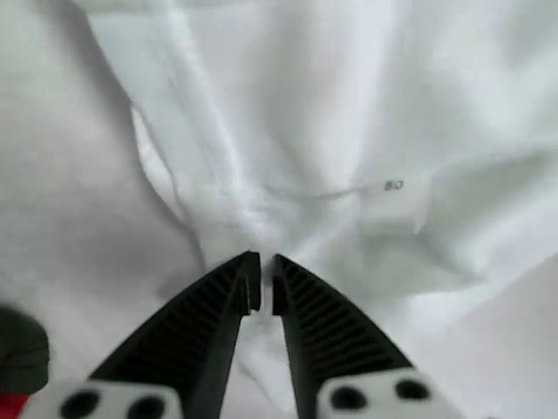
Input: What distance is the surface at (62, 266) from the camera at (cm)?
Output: 13.1
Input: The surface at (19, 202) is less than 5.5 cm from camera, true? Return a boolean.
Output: False
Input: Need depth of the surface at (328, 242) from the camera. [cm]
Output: 13.2
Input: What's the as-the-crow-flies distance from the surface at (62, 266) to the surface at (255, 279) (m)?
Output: 0.064
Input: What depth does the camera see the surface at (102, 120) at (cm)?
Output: 11.0
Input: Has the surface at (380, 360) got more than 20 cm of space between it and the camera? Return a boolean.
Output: False
